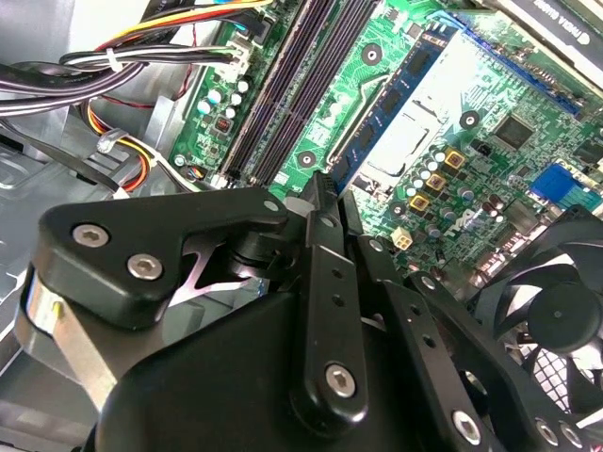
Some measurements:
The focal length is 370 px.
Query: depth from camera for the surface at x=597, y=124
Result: Roughly 23.1 cm
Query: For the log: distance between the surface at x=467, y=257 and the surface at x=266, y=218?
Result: Roughly 23.0 cm
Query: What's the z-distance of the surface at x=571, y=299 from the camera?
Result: Roughly 18.4 cm
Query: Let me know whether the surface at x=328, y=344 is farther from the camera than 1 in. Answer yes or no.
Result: Yes
